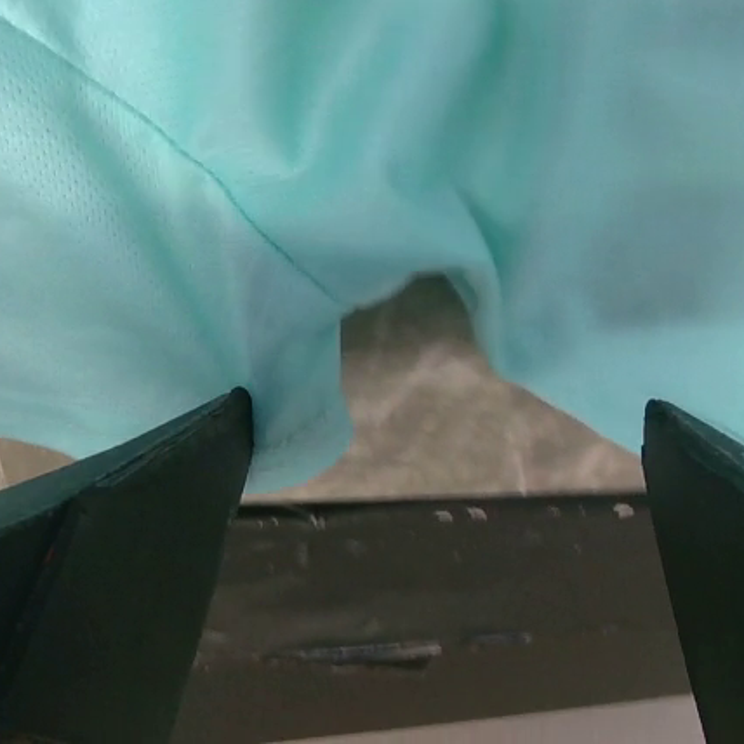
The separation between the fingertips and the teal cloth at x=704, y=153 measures 9 centimeters.
